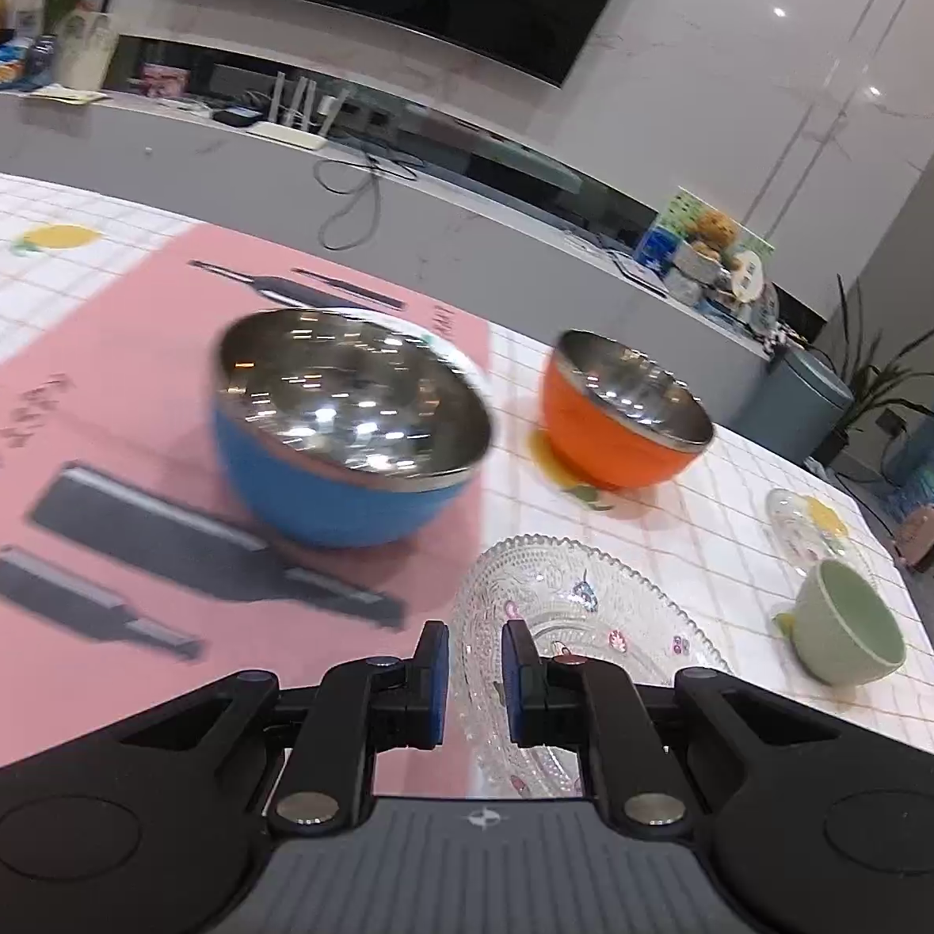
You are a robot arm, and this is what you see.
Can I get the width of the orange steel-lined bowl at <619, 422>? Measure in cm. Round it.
12 cm
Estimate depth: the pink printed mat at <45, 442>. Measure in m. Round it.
0.24 m
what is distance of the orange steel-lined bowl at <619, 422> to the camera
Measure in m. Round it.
0.35 m
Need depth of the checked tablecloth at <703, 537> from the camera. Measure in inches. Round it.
17 in
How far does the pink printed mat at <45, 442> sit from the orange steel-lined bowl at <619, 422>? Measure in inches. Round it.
13 in
